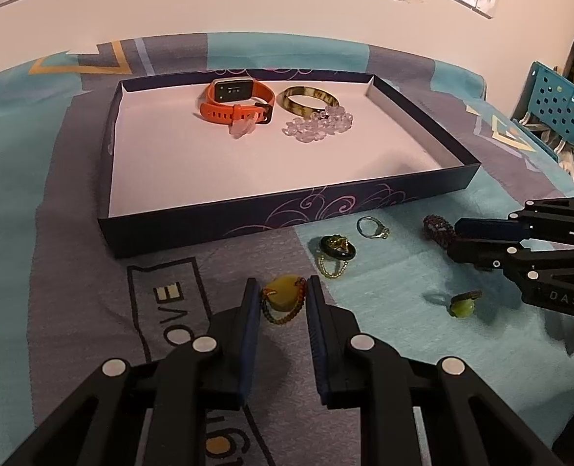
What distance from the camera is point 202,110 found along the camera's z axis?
0.791ft

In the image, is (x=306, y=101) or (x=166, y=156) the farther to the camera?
(x=306, y=101)

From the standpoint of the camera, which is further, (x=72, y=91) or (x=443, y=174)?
(x=72, y=91)

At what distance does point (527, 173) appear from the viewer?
0.314 meters

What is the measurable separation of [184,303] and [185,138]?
0.144m

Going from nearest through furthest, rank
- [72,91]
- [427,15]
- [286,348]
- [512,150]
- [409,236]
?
[286,348], [409,236], [72,91], [512,150], [427,15]

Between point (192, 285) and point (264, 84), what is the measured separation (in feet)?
0.765

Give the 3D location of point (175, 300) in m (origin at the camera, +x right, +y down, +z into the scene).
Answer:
(-0.056, 0.035, 0.142)

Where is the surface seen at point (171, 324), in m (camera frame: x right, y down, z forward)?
(-0.055, 0.045, 0.133)

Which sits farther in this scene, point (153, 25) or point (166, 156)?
point (153, 25)

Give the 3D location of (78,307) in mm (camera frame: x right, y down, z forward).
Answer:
(-107, 41, 125)

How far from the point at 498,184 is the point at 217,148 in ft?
0.977

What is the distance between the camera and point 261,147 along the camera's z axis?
0.234 metres

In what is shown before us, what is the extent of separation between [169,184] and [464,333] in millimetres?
213

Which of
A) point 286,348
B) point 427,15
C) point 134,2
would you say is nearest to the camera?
point 286,348

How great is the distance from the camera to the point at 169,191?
0.187m

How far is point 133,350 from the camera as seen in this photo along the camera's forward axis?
12.0cm

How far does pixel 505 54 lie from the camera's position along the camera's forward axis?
516mm

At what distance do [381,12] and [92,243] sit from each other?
19.72 inches

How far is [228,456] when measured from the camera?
9.8 centimetres

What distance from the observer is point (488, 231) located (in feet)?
0.598

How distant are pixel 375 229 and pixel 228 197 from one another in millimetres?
101

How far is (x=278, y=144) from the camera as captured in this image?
241 mm
